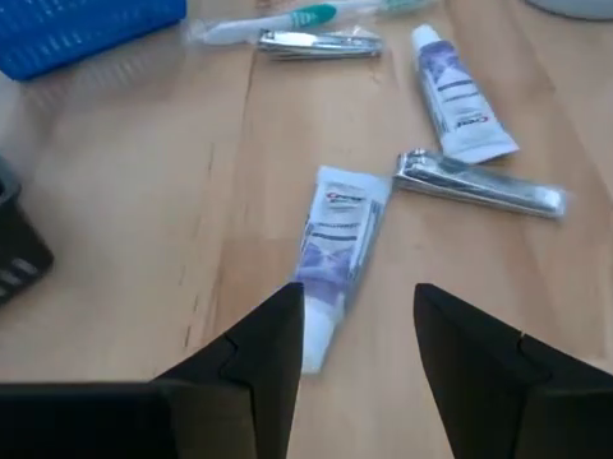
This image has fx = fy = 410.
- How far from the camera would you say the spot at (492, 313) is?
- ~0.164 m
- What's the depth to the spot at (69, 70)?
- ~0.282 m
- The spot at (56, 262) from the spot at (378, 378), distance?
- ~0.154 m
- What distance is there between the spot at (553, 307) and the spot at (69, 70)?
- ~0.317 m
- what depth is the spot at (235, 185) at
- ~0.213 m
